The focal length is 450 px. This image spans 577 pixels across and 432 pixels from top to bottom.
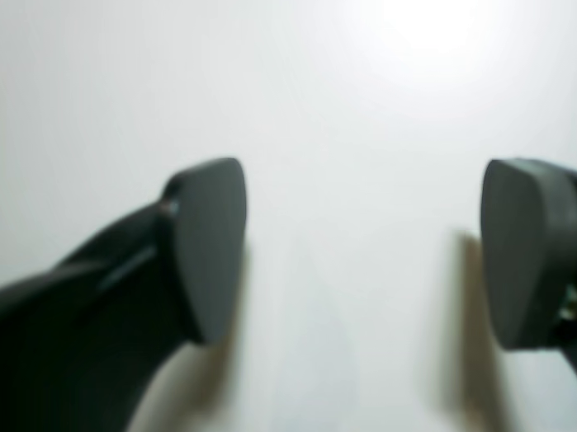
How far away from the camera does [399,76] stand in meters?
0.13

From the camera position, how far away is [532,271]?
0.231 feet

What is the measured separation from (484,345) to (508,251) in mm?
50

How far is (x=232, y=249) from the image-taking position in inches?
4.09

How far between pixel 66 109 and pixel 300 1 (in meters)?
0.08

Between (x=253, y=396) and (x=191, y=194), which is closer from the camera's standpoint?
(x=191, y=194)

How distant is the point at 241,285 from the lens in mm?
137

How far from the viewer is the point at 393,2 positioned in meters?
0.13

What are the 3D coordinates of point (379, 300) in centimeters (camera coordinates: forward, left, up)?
(12.7, -2.6, -2.4)

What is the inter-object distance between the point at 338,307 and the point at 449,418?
44mm

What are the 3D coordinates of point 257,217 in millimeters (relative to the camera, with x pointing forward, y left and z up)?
(138, 8, 0)

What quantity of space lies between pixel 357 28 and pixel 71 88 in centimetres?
9.2

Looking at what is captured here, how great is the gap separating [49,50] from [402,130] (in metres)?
0.12

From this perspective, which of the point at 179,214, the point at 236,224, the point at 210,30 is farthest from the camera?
the point at 210,30

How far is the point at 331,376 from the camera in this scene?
0.422ft

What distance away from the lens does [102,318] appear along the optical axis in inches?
2.75

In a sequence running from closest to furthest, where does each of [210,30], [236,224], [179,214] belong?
[179,214], [236,224], [210,30]

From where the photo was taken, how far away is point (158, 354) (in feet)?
0.28

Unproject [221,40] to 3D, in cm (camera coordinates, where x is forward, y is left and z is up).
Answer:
(14.5, 2.0, 5.4)

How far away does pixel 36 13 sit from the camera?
161 millimetres

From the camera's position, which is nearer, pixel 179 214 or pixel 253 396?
pixel 179 214

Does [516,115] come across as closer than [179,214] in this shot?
No
